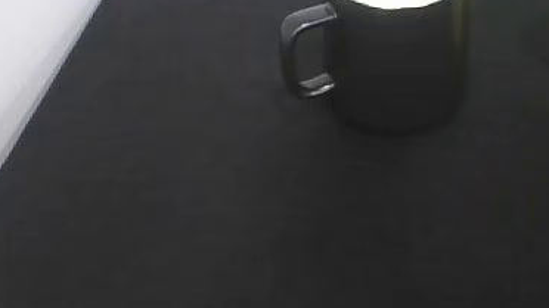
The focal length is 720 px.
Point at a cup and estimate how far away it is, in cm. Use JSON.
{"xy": [393, 14], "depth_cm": 37.6}
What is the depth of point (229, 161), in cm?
41.9
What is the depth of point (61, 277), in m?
0.366
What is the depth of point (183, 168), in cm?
41.6
